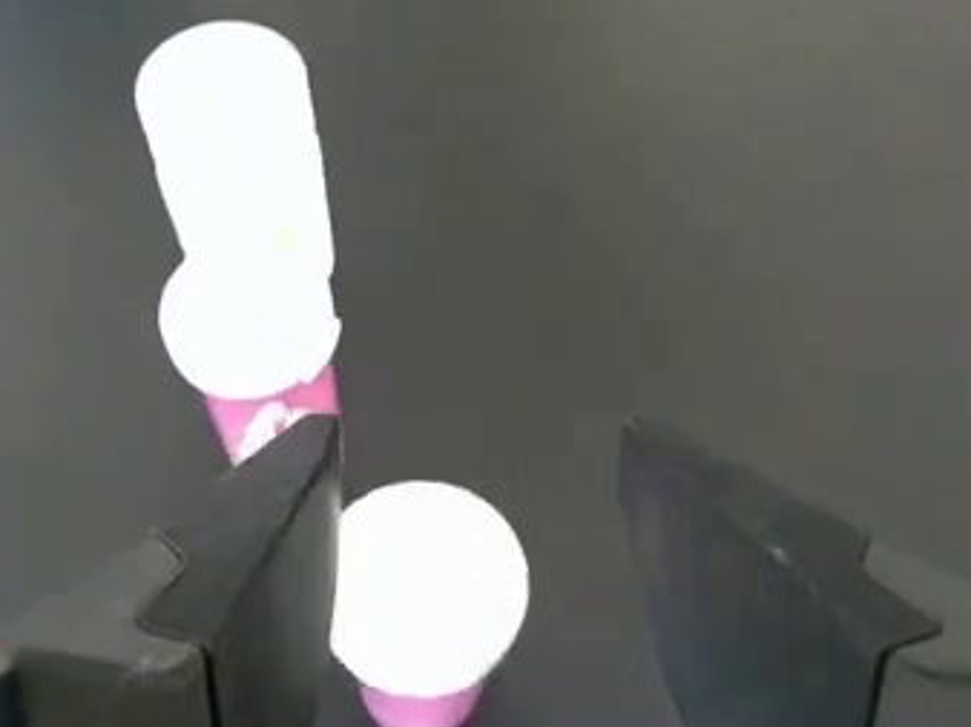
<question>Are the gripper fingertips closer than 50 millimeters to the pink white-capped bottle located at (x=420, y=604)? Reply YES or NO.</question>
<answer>YES.</answer>
